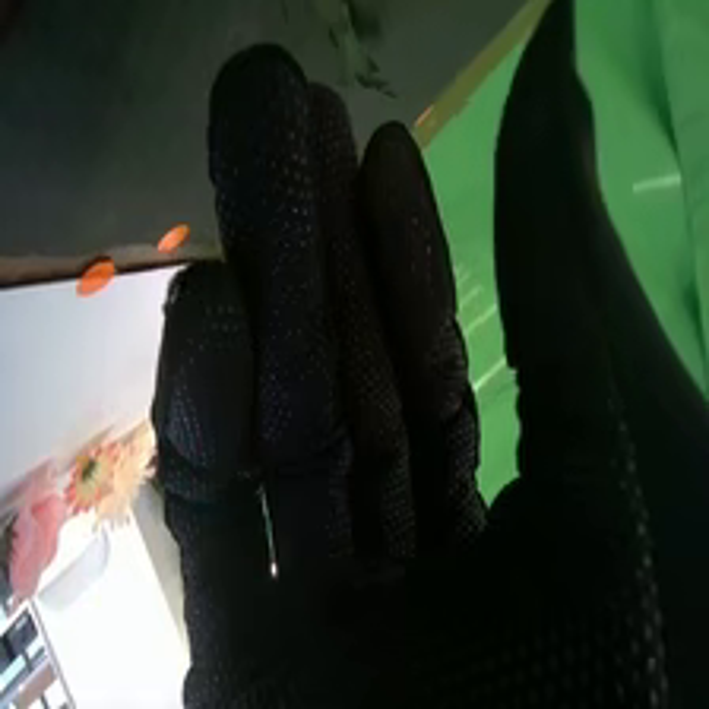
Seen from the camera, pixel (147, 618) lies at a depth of 2.72 metres.
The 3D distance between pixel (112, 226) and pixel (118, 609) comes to 3.32 metres.
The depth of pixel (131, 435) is 0.32 metres.
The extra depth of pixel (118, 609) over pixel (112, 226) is 2.59 metres.
